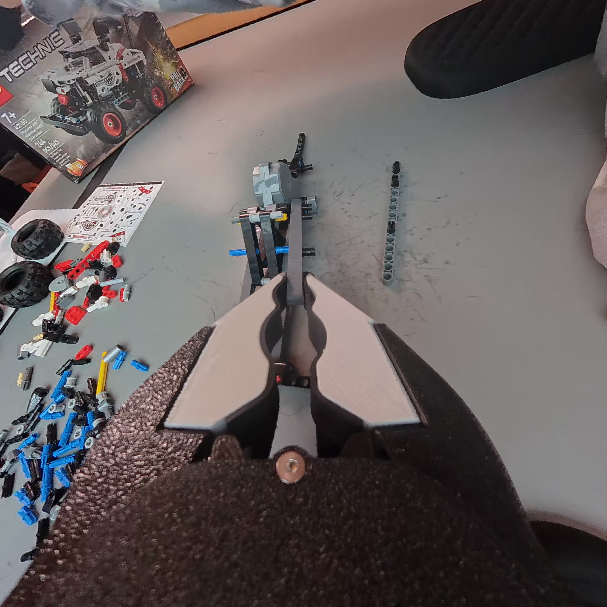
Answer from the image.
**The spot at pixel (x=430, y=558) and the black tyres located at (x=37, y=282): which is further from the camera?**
The black tyres located at (x=37, y=282) is farther.

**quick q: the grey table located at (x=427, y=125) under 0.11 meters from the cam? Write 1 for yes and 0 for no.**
0

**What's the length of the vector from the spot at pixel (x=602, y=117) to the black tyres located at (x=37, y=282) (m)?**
My estimate is 0.543 meters.

